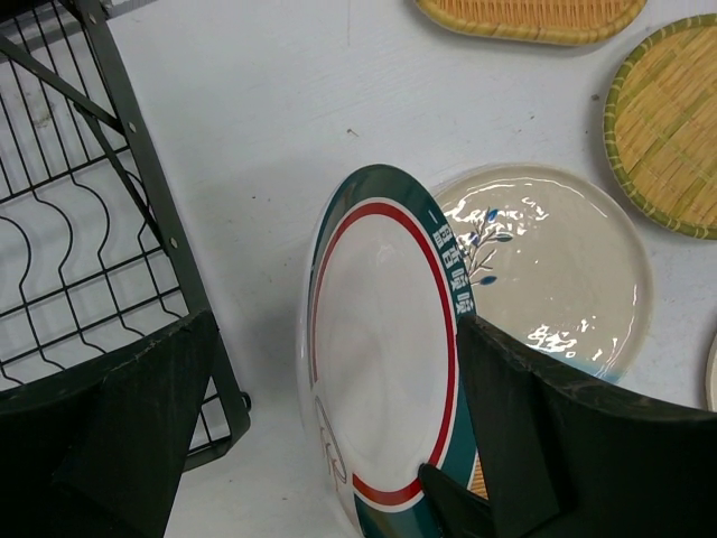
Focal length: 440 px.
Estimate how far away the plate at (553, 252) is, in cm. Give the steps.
Physical span ≈ 19.9 cm
Edge pixels: (438, 194), (650, 317)
Span in the image = √((650 − 438)² + (317 − 194)²) = 245 px
Distance = focal length × physical span ÷ span in the image = 440 × 19.9 ÷ 245 = 35.7 cm
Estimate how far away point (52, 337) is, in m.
0.359
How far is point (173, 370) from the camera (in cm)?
11.6
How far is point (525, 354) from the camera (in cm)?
10.2
